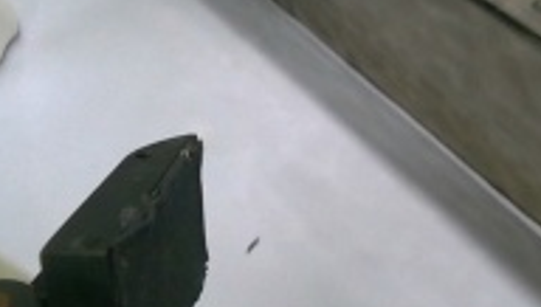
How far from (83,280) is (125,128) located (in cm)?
17.8

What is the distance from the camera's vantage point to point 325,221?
209 millimetres

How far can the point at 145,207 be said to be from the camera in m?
0.079

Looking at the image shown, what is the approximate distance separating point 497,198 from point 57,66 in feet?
0.603

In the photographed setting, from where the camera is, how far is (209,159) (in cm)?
23.0

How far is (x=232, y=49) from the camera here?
255mm

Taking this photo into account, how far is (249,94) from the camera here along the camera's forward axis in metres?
0.242

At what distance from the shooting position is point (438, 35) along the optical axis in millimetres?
170

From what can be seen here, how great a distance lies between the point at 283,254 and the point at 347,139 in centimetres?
4.9

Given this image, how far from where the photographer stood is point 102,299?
0.230 feet

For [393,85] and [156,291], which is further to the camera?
[393,85]

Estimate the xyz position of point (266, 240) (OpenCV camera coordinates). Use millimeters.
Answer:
(-1, 29, 209)

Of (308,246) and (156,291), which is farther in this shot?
(308,246)

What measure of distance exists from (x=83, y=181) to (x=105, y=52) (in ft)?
0.201

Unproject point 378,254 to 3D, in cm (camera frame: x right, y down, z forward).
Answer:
(3.6, 3.3, 20.0)

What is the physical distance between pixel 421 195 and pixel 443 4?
0.243 ft

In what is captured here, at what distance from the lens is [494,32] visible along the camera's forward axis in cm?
14.7

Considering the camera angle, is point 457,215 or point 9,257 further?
point 9,257

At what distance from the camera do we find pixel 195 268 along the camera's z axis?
0.095 metres

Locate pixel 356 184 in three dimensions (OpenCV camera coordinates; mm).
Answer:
(31, 11, 214)

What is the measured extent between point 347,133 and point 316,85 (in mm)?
26

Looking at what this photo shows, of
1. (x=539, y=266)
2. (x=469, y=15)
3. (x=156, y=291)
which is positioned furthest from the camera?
(x=539, y=266)

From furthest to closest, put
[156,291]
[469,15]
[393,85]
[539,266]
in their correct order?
1. [393,85]
2. [539,266]
3. [469,15]
4. [156,291]
